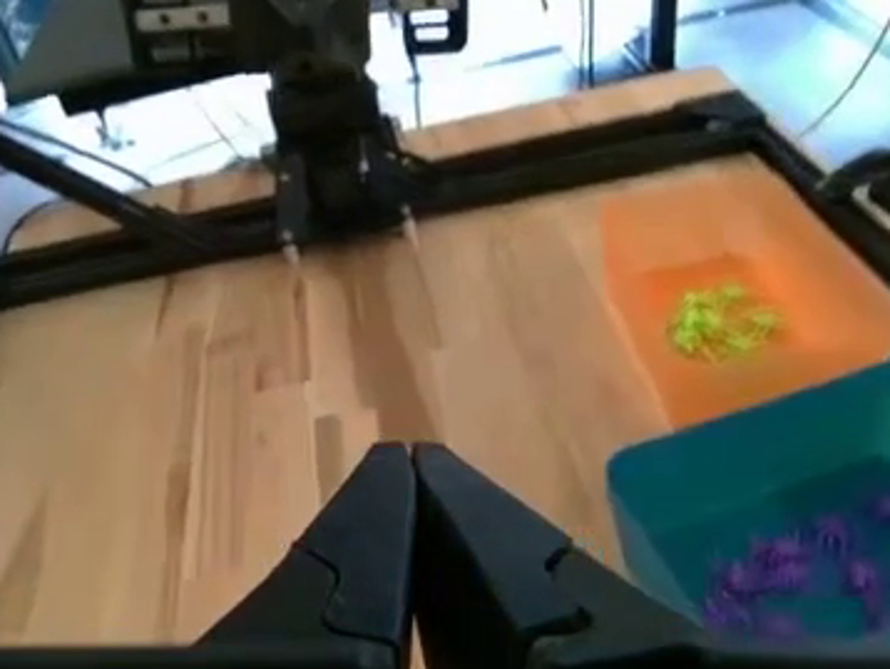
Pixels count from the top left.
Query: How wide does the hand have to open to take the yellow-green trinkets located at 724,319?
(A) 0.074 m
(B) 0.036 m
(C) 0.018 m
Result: A
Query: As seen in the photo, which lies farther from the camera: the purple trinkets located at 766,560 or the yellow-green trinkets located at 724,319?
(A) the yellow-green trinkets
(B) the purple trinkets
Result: A
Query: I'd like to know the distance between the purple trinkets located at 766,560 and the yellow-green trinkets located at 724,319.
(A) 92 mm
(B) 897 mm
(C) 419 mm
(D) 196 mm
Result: D
